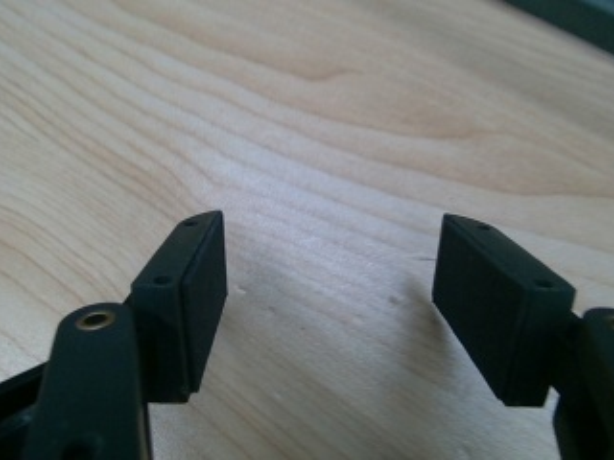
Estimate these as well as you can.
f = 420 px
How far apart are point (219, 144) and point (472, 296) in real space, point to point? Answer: 0.091 meters
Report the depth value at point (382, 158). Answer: 0.134 meters
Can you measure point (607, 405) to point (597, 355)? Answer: 0.007 meters
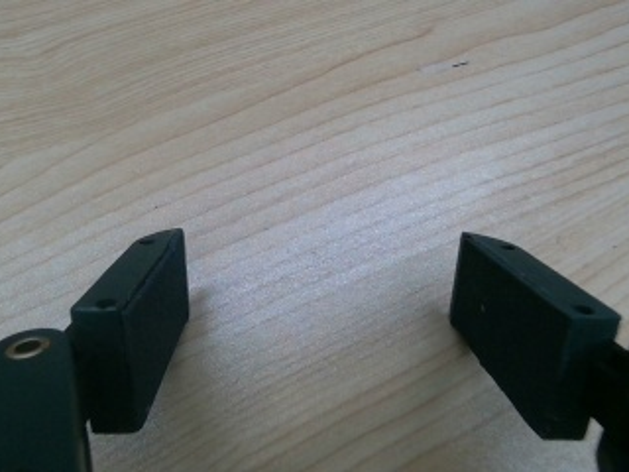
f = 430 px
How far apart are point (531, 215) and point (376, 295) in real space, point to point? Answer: 0.054 meters
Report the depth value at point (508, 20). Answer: 0.173 meters
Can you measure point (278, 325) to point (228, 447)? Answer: 0.030 meters
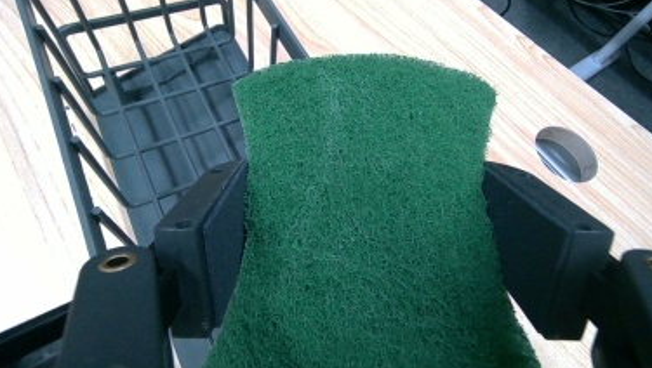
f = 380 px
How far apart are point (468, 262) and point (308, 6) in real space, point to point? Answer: 0.292 meters
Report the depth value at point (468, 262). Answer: 0.082 meters
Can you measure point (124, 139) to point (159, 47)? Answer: 0.092 meters
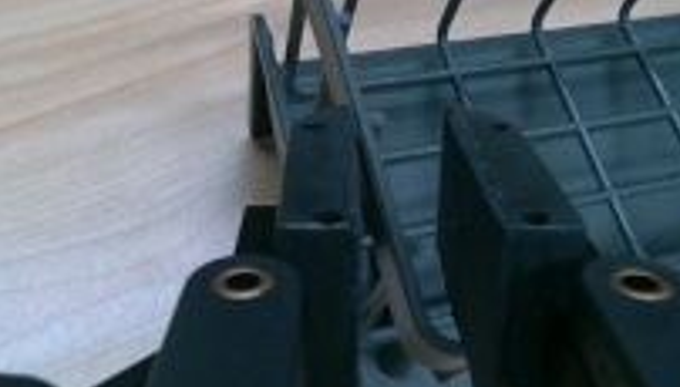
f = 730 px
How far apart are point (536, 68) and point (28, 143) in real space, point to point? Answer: 0.154 meters
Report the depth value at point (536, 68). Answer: 0.228 meters
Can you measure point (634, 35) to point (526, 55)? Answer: 0.039 meters
